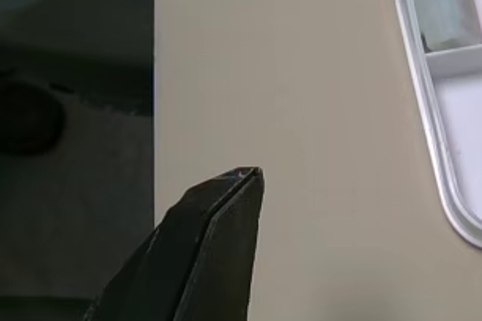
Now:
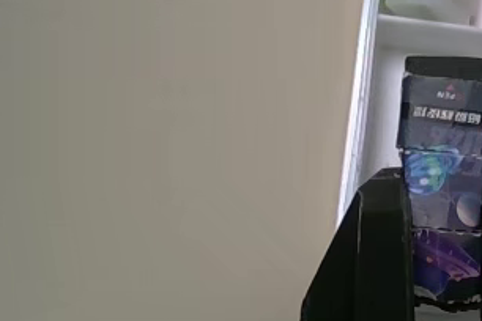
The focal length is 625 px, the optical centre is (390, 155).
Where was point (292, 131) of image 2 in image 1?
[389, 148]
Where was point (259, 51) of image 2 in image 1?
[349, 104]
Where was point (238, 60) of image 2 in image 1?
[338, 114]
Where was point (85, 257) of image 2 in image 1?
[280, 271]
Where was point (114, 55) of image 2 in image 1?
[254, 135]
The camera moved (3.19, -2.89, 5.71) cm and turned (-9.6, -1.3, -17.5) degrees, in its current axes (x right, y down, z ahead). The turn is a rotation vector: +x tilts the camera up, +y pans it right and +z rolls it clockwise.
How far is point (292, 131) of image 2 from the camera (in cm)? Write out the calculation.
Same point in image 1: (389, 148)
Lens distortion: small
Without the rotation = (389, 148) rotated by (9.6, 1.3, 17.5) degrees = (421, 46)
Disparity in x = 421 − 292 = 129 px
Pixels from centre = 421 − 390 = 31 px
Depth = (focal length × move right − pixels from centre × move ahead) ÷ disparity = (625 × 3.19 − 31 × 5.71) ÷ 129 = (1993.75 − 177.01) ÷ 129 = 1816.74 ÷ 129 = 14.1 cm
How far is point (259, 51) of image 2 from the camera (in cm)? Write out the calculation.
Same point in image 1: (349, 104)
Lens distortion: small
Without the rotation = (349, 104) rotated by (9.6, 1.3, 17.5) degrees = (396, -10)
Disparity in x = 396 − 259 = 137 px
Pixels from centre = 396 − 390 = 6 px
Depth = (focal length × move right − pixels from centre × move ahead) ÷ disparity = (625 × 3.19 − 6 × 5.71) ÷ 137 = (1993.75 − 34.26) ÷ 137 = 1959.49 ÷ 137 = 14.3 cm
